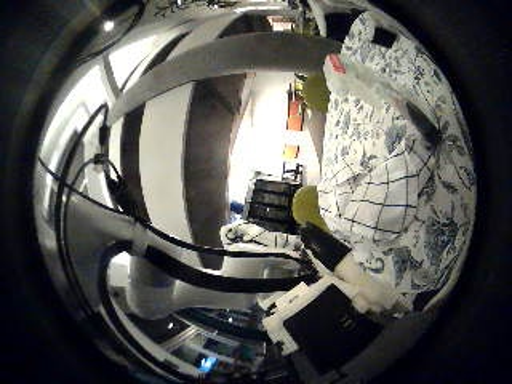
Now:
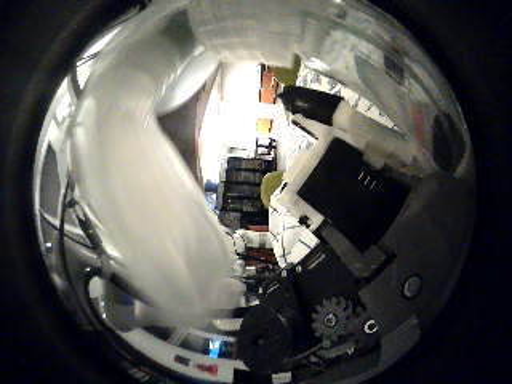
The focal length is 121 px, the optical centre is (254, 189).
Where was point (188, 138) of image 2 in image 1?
[221, 157]
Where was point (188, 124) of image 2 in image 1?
[222, 144]
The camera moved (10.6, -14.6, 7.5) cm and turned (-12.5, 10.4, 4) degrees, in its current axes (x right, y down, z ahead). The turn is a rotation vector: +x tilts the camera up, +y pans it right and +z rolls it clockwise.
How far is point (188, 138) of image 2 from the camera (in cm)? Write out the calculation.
Same point in image 1: (221, 157)
Lens distortion: too large to triangulate
Depth by eye ≈ 220.3 cm
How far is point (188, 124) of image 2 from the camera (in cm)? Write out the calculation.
Same point in image 1: (222, 144)
Lens distortion: too large to triangulate
Depth by eye ≈ 207.7 cm
